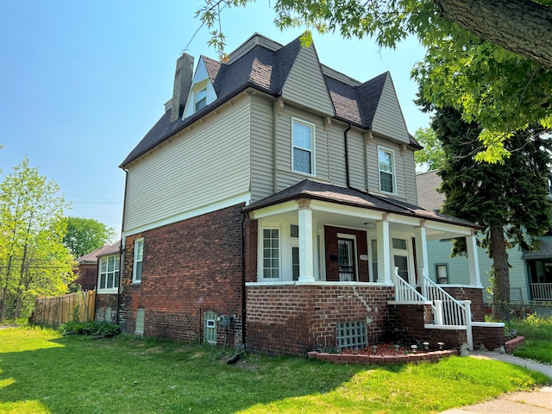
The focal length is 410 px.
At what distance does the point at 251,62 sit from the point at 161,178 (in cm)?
589

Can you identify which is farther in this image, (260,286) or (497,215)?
(497,215)

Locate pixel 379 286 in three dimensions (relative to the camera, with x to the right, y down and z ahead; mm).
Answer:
(2739, 2103, 10781)

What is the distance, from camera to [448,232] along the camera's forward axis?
1403 cm

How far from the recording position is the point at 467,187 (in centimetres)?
1770

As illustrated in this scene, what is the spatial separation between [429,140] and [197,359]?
112ft

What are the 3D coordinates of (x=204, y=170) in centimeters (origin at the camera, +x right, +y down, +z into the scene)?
(-234, -120, 1345)

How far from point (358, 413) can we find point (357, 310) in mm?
4476

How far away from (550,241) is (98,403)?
2737 cm

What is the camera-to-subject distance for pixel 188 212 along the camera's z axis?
13953 millimetres

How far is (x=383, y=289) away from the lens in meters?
10.8

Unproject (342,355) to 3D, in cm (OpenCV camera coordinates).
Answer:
(134, 299, 821)

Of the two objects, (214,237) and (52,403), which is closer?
(52,403)

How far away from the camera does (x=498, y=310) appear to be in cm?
1670

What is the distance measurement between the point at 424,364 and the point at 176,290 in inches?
336

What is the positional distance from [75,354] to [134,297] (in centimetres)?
434

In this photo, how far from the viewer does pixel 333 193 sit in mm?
10742

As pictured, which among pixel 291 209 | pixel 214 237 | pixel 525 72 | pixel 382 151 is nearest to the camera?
pixel 525 72

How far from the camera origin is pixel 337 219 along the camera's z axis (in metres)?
12.0

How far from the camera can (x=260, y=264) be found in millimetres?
10906

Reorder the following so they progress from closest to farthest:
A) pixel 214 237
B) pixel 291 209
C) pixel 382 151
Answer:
pixel 291 209
pixel 214 237
pixel 382 151

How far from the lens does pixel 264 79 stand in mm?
12297

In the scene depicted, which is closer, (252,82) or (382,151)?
(252,82)
